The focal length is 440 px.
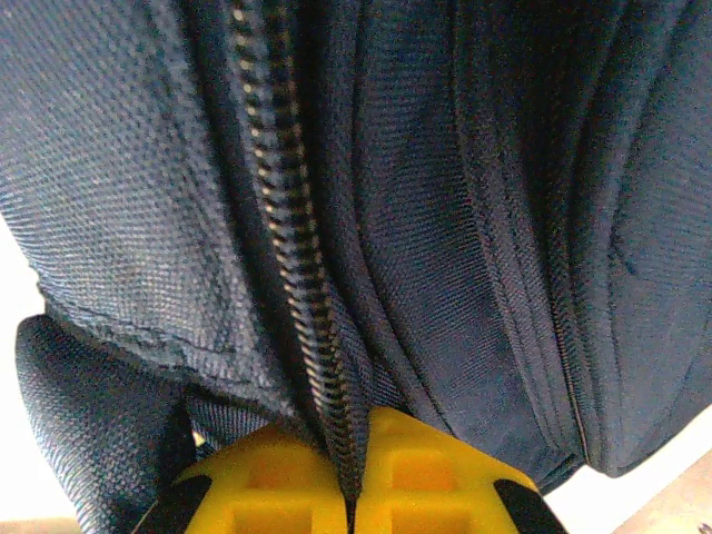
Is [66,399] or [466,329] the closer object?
[66,399]

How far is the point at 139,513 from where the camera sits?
0.202 feet

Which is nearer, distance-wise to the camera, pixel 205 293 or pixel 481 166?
pixel 205 293

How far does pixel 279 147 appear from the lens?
4.9cm

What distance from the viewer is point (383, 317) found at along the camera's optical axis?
3.09 inches

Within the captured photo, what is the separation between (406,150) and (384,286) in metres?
0.023

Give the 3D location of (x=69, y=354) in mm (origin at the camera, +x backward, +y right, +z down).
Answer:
(-63, -41, 12)

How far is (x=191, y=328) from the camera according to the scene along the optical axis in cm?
6.0

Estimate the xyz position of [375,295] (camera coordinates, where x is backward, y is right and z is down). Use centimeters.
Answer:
(-7.6, 0.5, 0.4)

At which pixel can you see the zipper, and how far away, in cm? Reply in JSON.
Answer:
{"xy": [284, 223], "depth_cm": 5.4}

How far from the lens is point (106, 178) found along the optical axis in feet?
0.168

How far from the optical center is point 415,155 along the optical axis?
0.070 metres

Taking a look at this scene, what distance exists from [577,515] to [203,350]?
529 millimetres

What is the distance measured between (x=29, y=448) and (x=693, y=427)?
21.78 inches

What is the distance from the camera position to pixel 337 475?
6.4cm

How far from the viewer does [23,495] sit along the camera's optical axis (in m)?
0.163

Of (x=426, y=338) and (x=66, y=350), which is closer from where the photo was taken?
(x=66, y=350)

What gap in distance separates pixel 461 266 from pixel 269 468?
0.167ft
